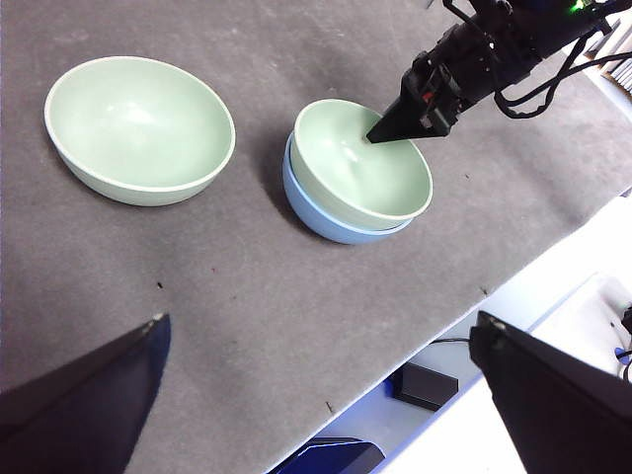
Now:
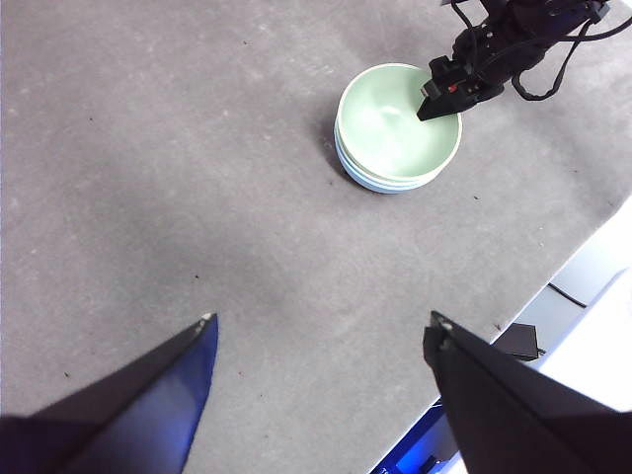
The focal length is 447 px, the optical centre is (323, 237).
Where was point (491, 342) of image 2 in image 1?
[477, 304]
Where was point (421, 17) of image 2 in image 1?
[424, 25]
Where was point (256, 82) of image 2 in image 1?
[268, 19]
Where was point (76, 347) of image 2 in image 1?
[13, 192]
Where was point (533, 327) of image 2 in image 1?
[454, 379]
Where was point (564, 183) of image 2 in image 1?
[541, 188]
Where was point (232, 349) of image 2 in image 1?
[208, 243]
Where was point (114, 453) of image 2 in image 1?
on the gripper
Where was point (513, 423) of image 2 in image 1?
on the gripper
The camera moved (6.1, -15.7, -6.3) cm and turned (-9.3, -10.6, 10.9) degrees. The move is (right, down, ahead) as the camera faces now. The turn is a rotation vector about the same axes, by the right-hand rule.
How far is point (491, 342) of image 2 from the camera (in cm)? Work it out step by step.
Match in image 1: (477, 304)
Lens distortion: small
Without the rotation = (477, 304) rotated by (9.3, 10.6, -10.9) degrees = (579, 193)
Shift in y = 193 - 342 = -149 px
Pixels from centre = 193 - 237 = -44 px
Depth = (focal length * move down - pixels from centre * move ahead) / shift = (447 * (-15.7) - (-44) * (-6.3)) / (-149) = (-7017.9 - 277.2) / (-149) = -7295.1 / (-149) = 49.0 cm
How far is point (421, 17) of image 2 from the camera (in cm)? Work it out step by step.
Match in image 1: (424, 25)
Lens distortion: small
Without the rotation = (424, 25) rotated by (9.3, 10.6, -10.9) degrees = (474, -115)
Shift in y = -115 - 17 = -132 px
Pixels from centre = -115 - 237 = -352 px
Depth = (focal length * move down - pixels from centre * move ahead) / shift = (447 * (-15.7) - (-352) * (-6.3)) / (-132) = (-7017.9 - 2217.6) / (-132) = -9235.5 / (-132) = 70.0 cm
